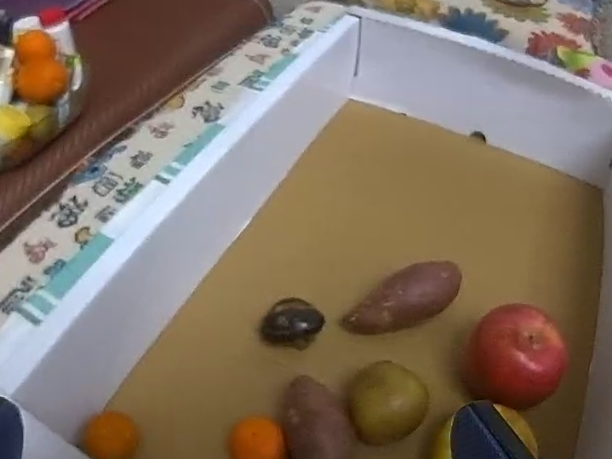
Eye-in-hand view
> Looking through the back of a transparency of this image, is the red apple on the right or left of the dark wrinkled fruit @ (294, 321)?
left
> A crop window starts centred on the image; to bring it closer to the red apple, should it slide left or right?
right
